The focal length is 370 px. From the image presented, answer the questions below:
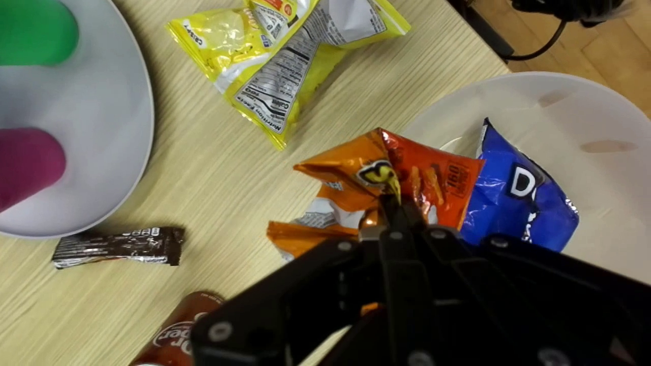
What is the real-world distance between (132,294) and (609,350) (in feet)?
1.336

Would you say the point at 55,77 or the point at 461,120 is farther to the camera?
the point at 55,77

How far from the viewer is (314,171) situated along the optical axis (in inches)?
6.78

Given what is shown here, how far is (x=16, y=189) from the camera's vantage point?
0.991 ft

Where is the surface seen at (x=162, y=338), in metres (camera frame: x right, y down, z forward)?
(-0.136, 0.128, 0.306)

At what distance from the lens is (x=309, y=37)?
27.6 cm

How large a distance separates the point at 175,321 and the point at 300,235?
0.752 feet

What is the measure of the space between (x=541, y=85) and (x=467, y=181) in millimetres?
139

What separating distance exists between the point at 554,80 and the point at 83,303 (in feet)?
1.559

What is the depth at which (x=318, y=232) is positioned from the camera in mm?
168

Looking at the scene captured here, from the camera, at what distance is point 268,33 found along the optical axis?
10.85 inches

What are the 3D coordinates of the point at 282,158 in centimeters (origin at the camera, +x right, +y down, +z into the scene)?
(-4.3, -2.3, 34.5)

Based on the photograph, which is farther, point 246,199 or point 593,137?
point 246,199

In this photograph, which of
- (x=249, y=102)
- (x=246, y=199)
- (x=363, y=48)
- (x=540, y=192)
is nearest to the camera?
(x=540, y=192)

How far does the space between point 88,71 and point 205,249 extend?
0.635 ft

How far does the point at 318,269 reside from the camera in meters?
0.108

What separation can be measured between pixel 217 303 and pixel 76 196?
0.561ft

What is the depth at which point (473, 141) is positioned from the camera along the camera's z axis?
1.061ft

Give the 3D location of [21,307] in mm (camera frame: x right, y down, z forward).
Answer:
(-328, 134, 398)

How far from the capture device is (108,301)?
389 millimetres

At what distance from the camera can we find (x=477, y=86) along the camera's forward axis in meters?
0.256

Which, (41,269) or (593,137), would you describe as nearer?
(593,137)

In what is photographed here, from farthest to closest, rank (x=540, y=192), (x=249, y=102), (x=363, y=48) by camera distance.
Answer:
(x=363, y=48), (x=249, y=102), (x=540, y=192)
